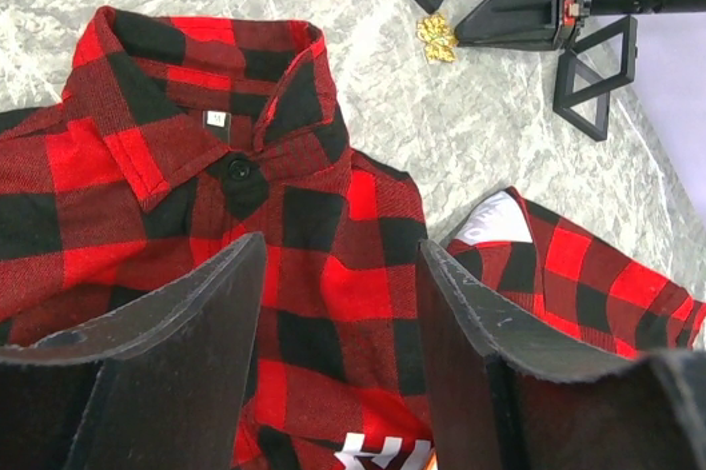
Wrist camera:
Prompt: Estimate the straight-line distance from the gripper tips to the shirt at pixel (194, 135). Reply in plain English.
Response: Looks like 0.17 m.

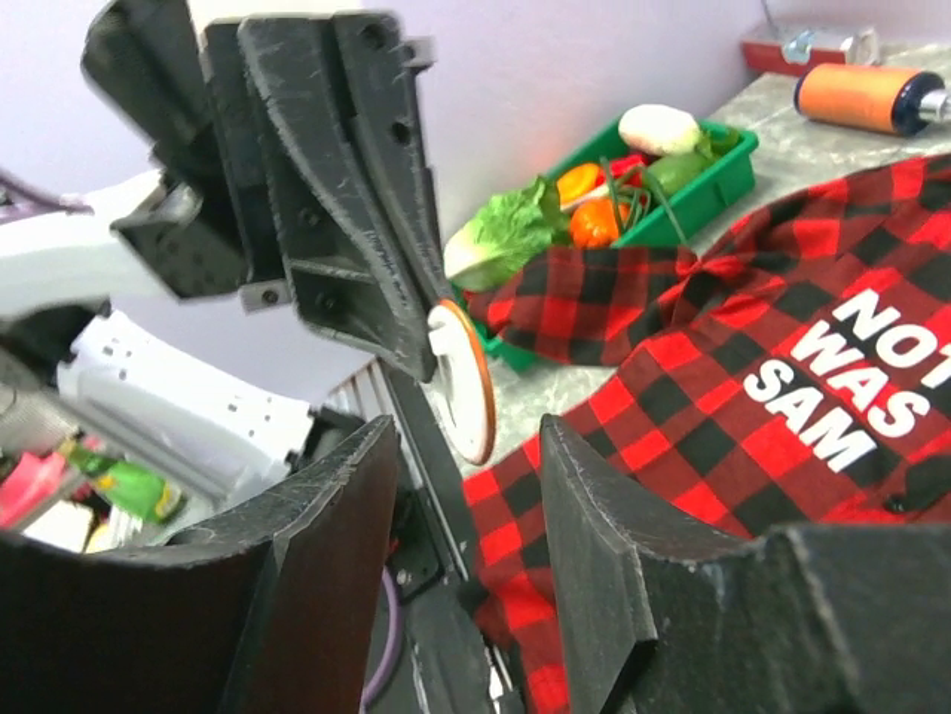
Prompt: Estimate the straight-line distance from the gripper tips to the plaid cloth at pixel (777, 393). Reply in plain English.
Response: Looks like 0.38 m.

